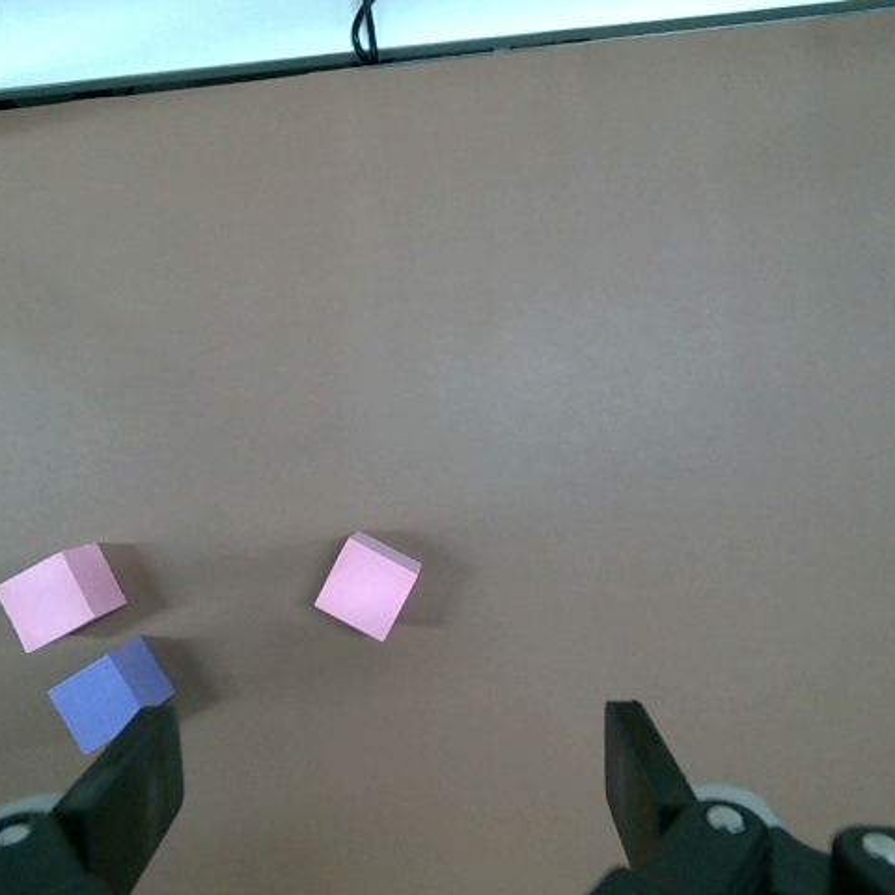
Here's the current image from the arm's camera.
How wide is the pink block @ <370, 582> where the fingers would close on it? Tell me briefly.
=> 61 millimeters
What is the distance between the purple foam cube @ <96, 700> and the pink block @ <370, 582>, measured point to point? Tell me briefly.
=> About 233 millimeters.
